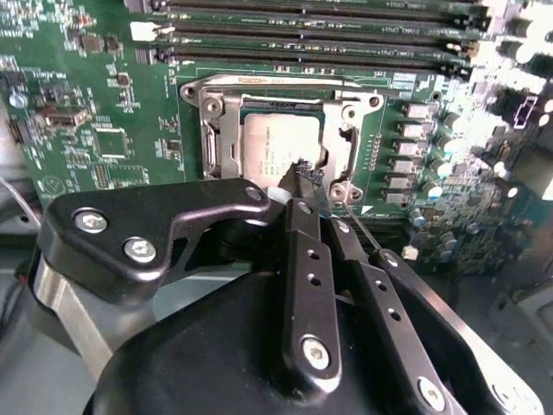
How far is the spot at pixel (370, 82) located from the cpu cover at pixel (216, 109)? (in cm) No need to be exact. 8
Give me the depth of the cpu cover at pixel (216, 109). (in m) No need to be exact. 0.17
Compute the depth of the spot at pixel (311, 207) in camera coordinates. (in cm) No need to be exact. 13
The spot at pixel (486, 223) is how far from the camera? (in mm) 219
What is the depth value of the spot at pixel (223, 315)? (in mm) 71
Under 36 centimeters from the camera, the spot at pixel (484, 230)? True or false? True.
